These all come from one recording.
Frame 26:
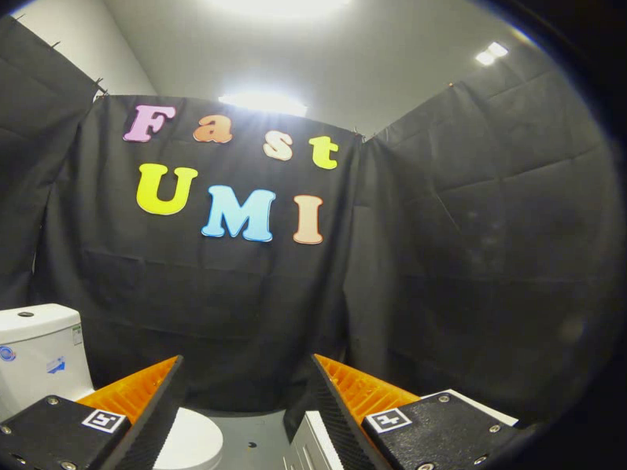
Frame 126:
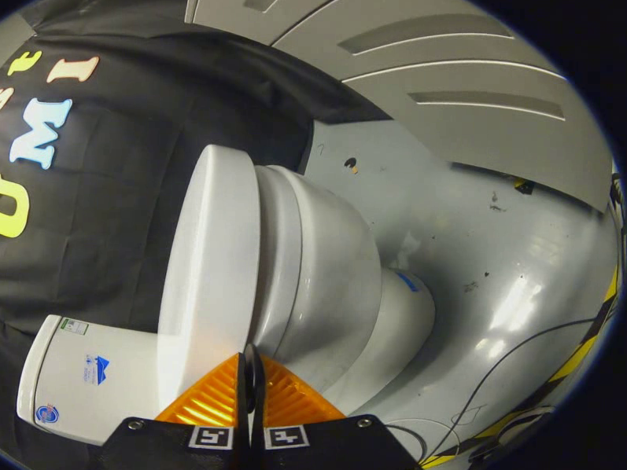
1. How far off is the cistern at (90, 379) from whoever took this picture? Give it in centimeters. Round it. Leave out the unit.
23
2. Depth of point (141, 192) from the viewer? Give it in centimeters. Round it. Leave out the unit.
83
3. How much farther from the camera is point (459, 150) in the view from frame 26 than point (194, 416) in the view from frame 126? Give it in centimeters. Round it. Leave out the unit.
80
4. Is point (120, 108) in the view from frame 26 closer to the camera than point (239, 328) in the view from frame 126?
Nope.
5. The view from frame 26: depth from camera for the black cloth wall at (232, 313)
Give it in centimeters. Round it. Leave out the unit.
113
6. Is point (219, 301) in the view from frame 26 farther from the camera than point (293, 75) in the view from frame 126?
Yep.
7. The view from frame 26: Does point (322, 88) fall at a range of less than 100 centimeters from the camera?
Nope.
